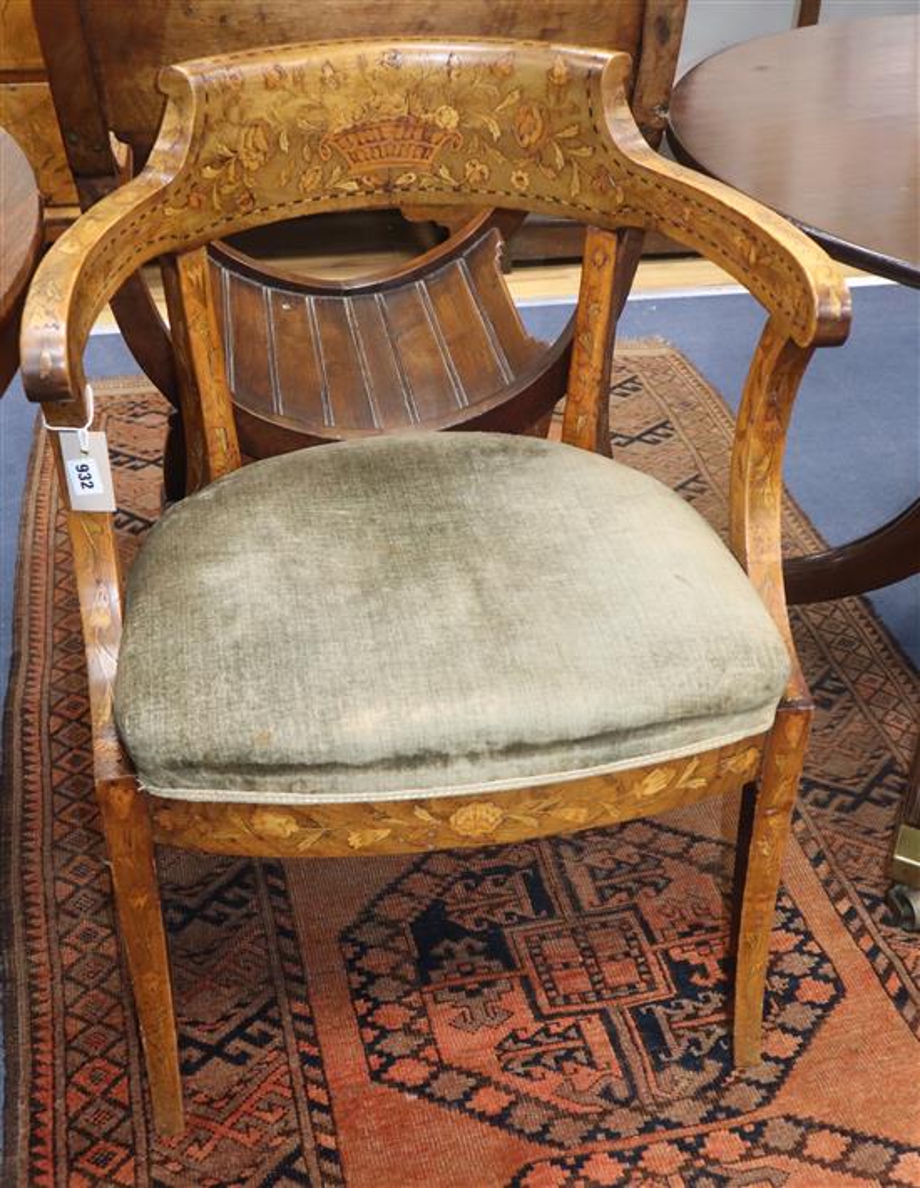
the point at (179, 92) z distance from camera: 61.6 in.
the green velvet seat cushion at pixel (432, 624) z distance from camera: 57.2 in.
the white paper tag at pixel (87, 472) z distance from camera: 55.5 in.
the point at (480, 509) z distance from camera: 62.0 in.
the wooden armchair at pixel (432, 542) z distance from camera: 60.5 in.
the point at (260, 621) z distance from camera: 57.1 in.
